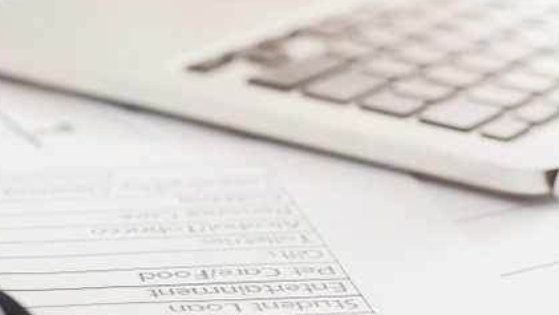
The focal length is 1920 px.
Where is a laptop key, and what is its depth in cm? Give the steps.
Pixel: (295, 72)
Endpoints: (247, 80), (345, 61)
Size in pixels = sqrt((345 - 247)**2 + (80 - 61)**2) = 100 px
Real size ~ 2.9 cm
Depth = focal length * real size / size in pixels = 1920 * 2.9 / 100 = 55.7 cm
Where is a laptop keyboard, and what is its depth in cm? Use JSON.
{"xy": [466, 44], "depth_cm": 57.3}
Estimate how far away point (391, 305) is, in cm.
43.2
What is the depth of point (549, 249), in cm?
46.3
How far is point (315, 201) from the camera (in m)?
0.491
